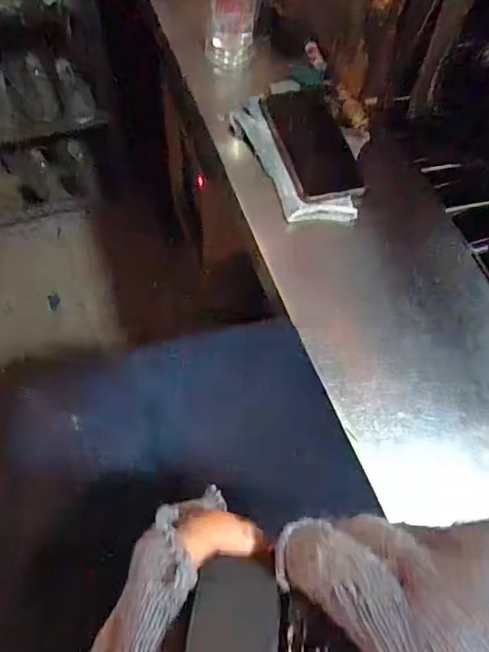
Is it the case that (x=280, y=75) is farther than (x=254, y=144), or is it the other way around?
(x=280, y=75)

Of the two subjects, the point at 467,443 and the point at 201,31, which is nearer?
the point at 467,443

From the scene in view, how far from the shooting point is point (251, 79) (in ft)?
2.165

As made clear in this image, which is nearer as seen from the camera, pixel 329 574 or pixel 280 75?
pixel 329 574

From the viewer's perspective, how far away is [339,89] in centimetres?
63.1

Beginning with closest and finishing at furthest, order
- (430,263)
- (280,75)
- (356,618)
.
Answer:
(356,618)
(430,263)
(280,75)

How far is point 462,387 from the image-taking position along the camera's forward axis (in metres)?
0.494

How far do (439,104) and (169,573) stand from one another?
0.619 metres

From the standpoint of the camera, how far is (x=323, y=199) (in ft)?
1.856

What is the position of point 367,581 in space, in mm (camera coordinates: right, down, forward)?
(40, 82, 164)

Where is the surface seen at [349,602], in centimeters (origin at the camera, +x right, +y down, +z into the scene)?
(3.4, 8.8, 16.2)

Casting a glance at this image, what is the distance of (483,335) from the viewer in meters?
0.526

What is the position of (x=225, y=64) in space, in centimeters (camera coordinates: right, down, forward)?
(-2.5, -34.6, 67.2)

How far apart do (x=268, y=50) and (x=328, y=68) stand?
8.6 cm

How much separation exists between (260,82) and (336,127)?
0.122 metres

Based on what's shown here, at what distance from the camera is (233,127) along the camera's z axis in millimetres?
613

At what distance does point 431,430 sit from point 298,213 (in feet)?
0.853

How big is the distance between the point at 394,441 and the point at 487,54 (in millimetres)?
464

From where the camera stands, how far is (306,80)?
645mm

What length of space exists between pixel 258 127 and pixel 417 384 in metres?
0.350

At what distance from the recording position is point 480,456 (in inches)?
18.15

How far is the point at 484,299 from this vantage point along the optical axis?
1.789 ft

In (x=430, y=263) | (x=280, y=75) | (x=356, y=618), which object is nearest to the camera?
(x=356, y=618)
